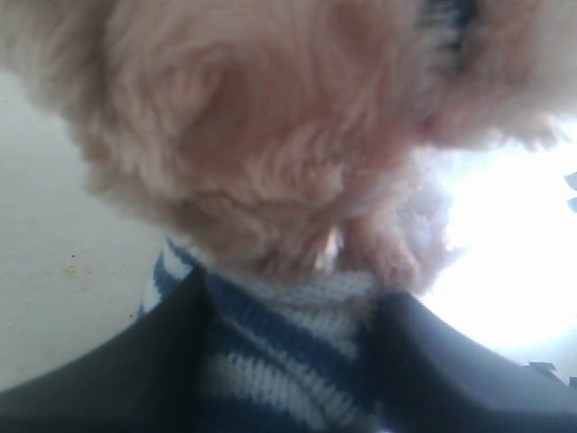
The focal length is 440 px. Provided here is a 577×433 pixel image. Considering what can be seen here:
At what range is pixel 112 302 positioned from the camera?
0.819 feet

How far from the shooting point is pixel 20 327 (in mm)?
218

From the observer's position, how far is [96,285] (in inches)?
9.79

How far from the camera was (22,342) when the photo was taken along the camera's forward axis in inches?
8.49

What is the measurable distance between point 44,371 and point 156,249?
8.9cm

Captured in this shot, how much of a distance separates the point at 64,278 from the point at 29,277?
0.016 metres

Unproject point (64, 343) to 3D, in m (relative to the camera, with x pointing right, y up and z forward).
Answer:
(-0.112, -0.074, 0.227)

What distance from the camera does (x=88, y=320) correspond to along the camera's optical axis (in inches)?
9.38

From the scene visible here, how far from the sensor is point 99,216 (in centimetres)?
26.8

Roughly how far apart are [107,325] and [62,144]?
0.375 ft

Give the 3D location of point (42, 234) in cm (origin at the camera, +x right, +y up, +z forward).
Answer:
(-13.3, -2.1, 24.4)

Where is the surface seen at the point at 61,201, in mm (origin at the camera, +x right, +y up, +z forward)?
(-130, -3, 259)

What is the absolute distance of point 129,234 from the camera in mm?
275

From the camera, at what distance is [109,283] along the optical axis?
0.833 feet

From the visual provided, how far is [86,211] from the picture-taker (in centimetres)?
26.5
